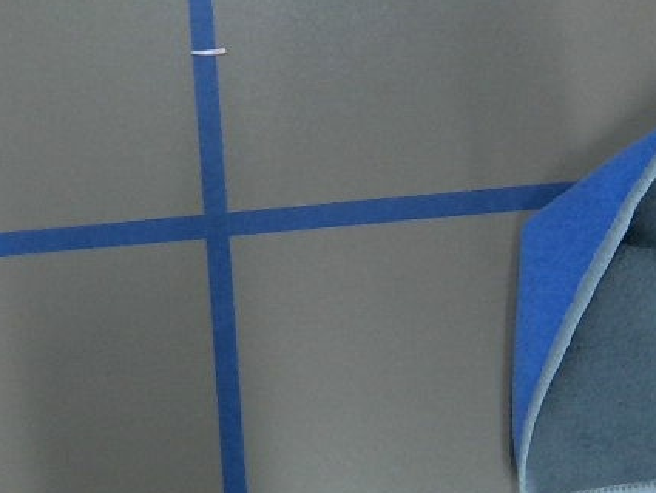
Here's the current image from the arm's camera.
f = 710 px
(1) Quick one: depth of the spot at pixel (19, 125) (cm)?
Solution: 30.7
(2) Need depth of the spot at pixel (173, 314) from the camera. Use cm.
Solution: 30.2
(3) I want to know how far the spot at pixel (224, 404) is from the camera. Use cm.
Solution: 30.0
